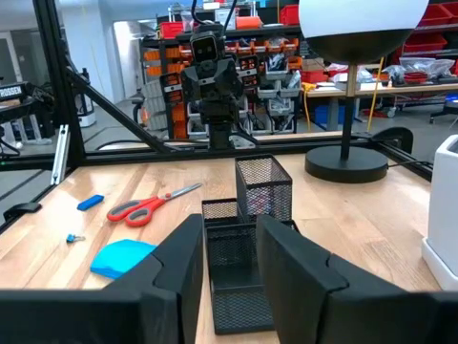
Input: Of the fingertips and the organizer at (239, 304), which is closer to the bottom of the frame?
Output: The organizer at (239, 304).
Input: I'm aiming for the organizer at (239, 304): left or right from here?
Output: Right.
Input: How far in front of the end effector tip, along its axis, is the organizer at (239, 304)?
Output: 145 mm.
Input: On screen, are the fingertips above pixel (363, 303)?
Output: Yes.
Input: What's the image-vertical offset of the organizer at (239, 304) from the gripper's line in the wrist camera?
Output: Down by 174 mm.
